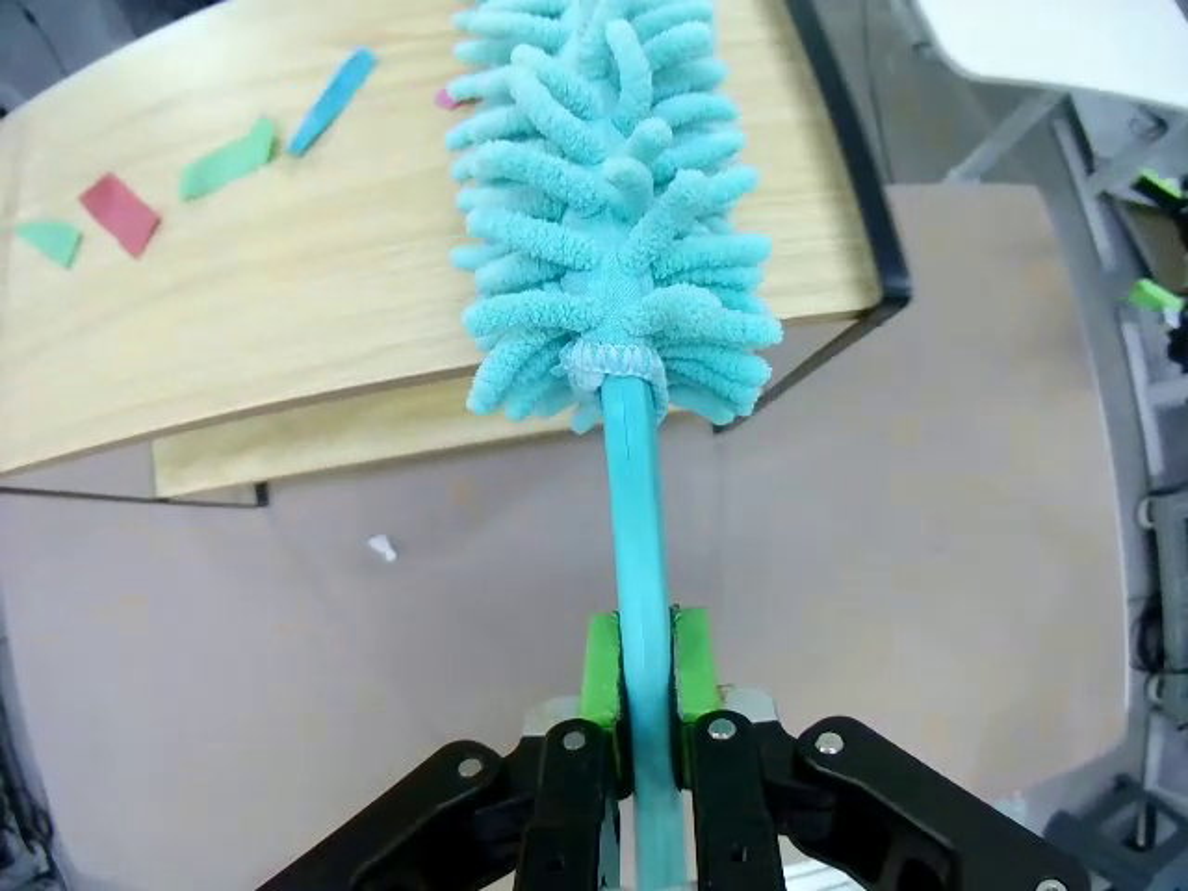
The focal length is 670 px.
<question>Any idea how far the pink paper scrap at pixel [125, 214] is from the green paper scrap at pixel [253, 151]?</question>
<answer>6.4 centimetres</answer>
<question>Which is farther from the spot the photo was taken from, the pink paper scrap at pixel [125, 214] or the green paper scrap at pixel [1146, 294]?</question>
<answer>The green paper scrap</answer>
